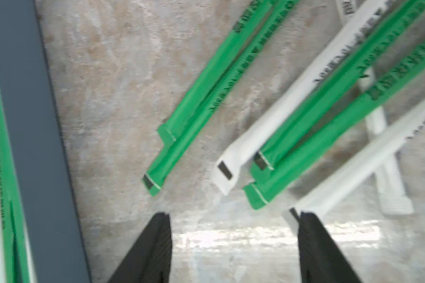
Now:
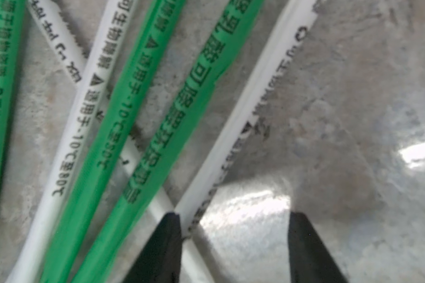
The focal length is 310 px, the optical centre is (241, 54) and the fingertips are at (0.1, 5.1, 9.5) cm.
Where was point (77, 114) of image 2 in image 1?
[354, 31]
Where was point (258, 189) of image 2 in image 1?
out of view
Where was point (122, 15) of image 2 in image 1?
out of view
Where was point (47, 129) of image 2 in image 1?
[296, 44]
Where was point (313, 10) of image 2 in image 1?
out of view
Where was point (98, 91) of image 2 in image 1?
[375, 19]
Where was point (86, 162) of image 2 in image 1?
[341, 67]
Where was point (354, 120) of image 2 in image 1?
out of view
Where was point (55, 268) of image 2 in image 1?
[285, 138]
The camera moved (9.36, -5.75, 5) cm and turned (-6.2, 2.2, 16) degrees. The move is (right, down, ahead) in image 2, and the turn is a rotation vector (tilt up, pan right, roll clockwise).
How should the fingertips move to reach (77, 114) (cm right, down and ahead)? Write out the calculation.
In image 1: (354, 31)
Lens distortion: small
Corrected for the turn = (354, 31) rotated by (6.2, -2.2, -16) degrees = (327, -31)
Disparity in x = 327 - 77 = 250 px
Pixels from centre = 327 - 241 = 86 px
Depth = (focal length * move right - pixels from centre * move ahead) / disparity = (310 * 9.36 - 86 * 5) / 250 = (2901.6 - 430) / 250 = 2471.6 / 250 = 9.9 cm
Right of the camera = (x - centre x) * depth / focal length = (77 - 241) * 9.9 / 310 = -5.2 cm
Down from the camera = (y - centre y) * depth / focal length = (114 - 54) * 9.9 / 310 = 1.9 cm
From the fingertips = (right, down, depth) - fingertips = (-5.2, 1.9, 9.9) - (0.1, 5.1, 9.5) = (-5.3, -3.2, 0.4) cm
Between the fingers? no
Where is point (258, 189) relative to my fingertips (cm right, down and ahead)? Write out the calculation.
In image 1: out of view, so can't triangulate
Depth by eye ≈ 10.3 cm
Right of the camera ≈ 0.6 cm
Down from the camera ≈ 4.2 cm
From the fingertips = (right, down, depth) - fingertips = (0.6, 4.2, 10.3) - (0.1, 5.1, 9.5) = (0.5, -0.9, 0.8) cm
Between the fingers? maybe
